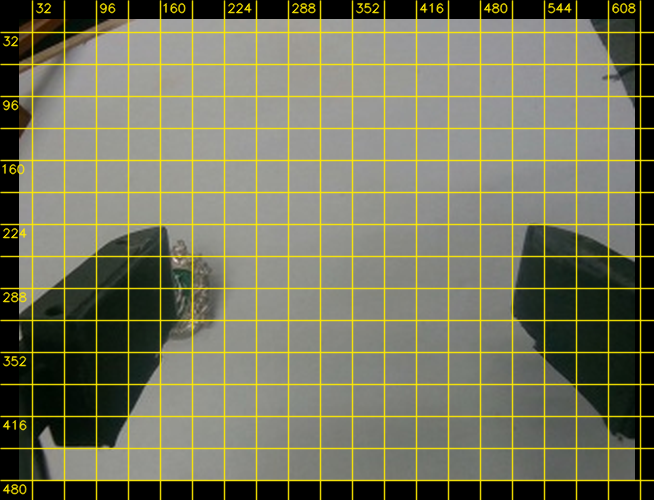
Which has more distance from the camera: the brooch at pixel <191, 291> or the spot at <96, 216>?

Depth comparison of the spot at <96, 216> and the brooch at pixel <191, 291>: the farther is the spot at <96, 216>.

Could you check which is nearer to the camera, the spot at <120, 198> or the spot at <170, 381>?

Depth-wise, of the spot at <120, 198> and the spot at <170, 381>, the nearer is the spot at <170, 381>.

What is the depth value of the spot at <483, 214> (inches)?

The distance between the lens and the spot at <483, 214> is 6 in.

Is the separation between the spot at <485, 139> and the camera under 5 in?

No

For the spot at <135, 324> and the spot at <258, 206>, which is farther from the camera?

Ranking the spot at <135, 324> and the spot at <258, 206> by depth, the farther comes out as the spot at <258, 206>.

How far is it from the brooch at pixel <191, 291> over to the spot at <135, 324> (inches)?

The direct distance between the brooch at pixel <191, 291> and the spot at <135, 324> works out to 4 in.

